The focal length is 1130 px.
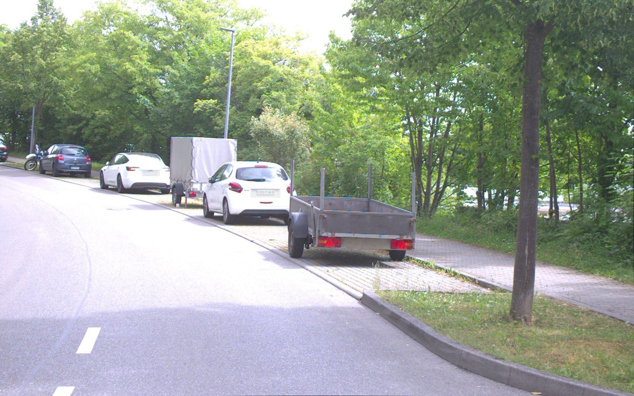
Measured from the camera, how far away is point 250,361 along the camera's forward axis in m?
9.02

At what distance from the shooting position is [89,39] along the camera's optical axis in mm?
59187

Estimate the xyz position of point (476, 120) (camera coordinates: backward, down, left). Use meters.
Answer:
(-26.17, -1.68, -3.75)

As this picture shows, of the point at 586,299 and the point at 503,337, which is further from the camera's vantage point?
the point at 586,299

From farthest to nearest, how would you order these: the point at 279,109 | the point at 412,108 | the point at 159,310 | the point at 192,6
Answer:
the point at 192,6, the point at 279,109, the point at 412,108, the point at 159,310

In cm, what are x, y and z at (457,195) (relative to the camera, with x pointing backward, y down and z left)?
(-3219, 5, -405)

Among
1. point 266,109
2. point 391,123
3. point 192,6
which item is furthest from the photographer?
point 192,6

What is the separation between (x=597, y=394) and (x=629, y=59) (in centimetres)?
408

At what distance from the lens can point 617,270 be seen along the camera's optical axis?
1630 cm

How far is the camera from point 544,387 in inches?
303

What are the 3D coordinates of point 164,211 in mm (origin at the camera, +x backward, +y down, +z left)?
(-31046, 480, 4125)

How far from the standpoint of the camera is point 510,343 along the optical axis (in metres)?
9.50

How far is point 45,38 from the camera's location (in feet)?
191

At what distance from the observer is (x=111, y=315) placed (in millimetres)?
11754

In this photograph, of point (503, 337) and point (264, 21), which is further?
point (264, 21)

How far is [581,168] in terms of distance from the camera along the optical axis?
2405 cm

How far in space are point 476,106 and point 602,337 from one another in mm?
16260

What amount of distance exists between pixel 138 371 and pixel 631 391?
3.60 metres

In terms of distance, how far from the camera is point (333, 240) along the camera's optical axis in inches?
669

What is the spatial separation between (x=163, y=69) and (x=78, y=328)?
4107 centimetres

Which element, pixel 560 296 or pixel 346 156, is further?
pixel 346 156

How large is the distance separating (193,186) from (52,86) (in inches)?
1082

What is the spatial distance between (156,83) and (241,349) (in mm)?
42603
